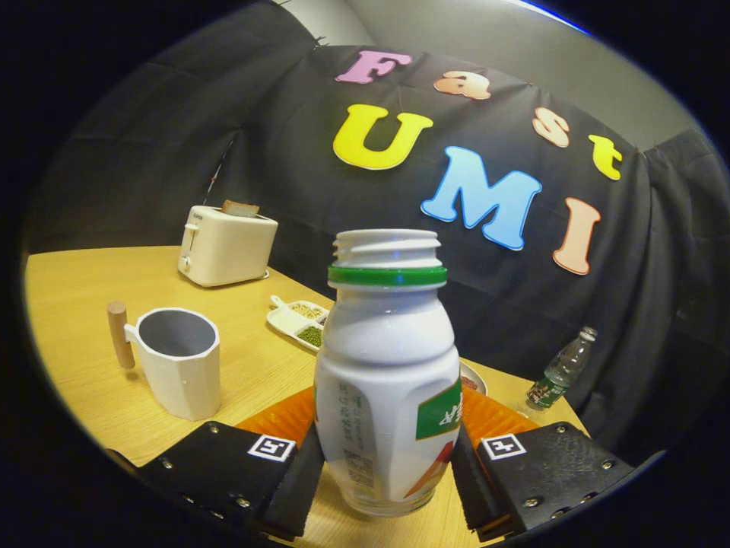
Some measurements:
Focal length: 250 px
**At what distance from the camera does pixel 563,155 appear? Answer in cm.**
60.8 cm

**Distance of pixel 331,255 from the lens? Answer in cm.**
80.1 cm

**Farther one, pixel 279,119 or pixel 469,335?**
pixel 279,119

